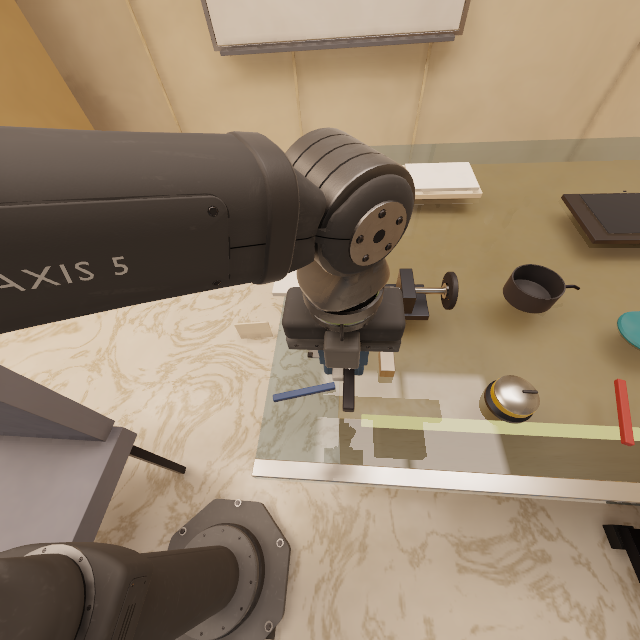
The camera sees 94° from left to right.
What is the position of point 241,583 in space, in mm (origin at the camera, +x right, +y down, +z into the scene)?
(-250, 840, 947)

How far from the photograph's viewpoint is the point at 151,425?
1406 mm

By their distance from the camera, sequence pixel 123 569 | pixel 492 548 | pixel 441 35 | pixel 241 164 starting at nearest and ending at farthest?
1. pixel 241 164
2. pixel 123 569
3. pixel 492 548
4. pixel 441 35

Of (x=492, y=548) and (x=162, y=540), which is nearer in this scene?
(x=492, y=548)

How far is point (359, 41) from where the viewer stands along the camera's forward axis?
1611mm

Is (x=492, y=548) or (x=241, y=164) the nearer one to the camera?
(x=241, y=164)

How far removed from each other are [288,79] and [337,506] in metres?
2.372

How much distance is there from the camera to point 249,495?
3.973 ft

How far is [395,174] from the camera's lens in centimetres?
15.9

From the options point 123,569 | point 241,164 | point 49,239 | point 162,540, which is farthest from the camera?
point 162,540

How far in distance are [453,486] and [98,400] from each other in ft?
5.497

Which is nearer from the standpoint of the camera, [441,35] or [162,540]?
[162,540]

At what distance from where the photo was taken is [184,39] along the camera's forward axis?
1.751 meters

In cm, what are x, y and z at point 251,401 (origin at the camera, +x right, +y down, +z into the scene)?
(-33.3, 39.6, 144.3)

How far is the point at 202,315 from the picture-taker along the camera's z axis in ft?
5.820

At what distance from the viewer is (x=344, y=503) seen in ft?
3.852

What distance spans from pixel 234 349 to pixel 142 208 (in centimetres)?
158.2

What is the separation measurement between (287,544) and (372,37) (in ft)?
8.037

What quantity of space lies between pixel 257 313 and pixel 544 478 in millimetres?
1493

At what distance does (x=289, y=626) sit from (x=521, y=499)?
94.9 cm

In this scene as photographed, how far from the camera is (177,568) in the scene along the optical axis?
25.39 inches

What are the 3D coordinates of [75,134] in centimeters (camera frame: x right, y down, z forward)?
(-8.6, -6.5, 10.5)

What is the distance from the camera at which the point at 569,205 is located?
902mm
